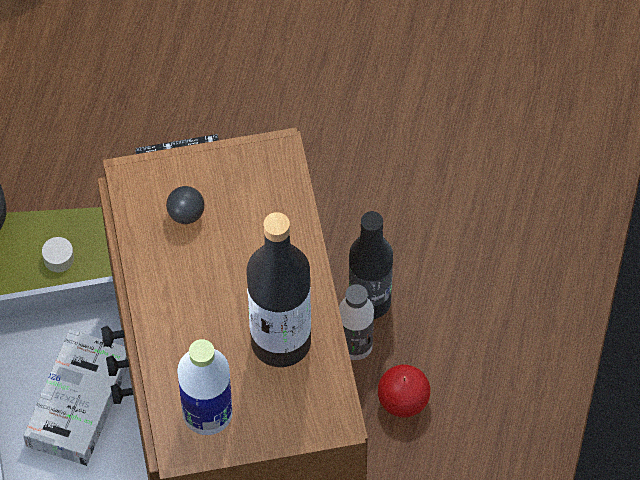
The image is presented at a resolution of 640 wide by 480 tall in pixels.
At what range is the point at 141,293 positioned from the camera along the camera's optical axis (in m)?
3.43

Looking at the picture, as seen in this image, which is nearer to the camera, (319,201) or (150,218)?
(150,218)

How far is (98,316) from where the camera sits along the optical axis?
3798mm

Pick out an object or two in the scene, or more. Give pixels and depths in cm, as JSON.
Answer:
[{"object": "bottle", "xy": [372, 263], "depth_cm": 367.7}]

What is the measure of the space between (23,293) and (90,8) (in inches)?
20.74

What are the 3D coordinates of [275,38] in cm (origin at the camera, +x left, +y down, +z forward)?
(6.6, -30.0, 403.5)

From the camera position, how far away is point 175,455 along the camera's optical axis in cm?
332.5

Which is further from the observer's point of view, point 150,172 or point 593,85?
point 593,85

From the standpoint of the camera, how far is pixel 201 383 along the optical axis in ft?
10.58

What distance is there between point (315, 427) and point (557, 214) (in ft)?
2.30

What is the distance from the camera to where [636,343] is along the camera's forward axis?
14.967ft

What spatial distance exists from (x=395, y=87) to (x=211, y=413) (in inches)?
34.09

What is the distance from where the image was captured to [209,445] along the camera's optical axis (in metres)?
3.33

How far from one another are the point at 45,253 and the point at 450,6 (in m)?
0.73

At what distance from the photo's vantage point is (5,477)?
3681 millimetres

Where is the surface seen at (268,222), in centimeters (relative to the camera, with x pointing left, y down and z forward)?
(6.0, -2.0, 313.7)

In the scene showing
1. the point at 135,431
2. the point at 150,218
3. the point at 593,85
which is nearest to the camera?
the point at 150,218

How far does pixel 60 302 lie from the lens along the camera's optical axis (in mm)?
3786
